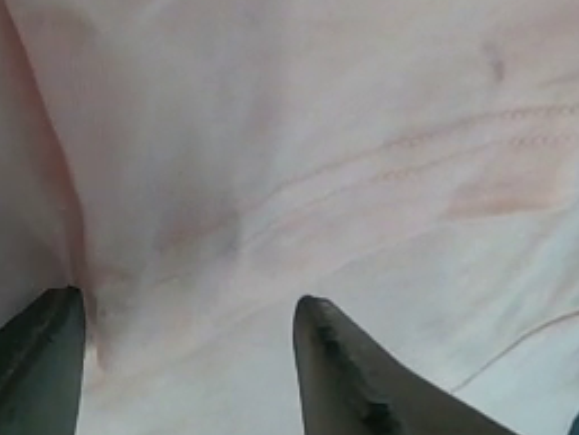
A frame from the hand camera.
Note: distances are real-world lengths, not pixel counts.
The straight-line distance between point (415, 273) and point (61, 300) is 10.0 cm.
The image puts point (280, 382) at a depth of 20.0 cm.
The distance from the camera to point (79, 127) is 13.0 cm.
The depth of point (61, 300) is 14.0 cm.
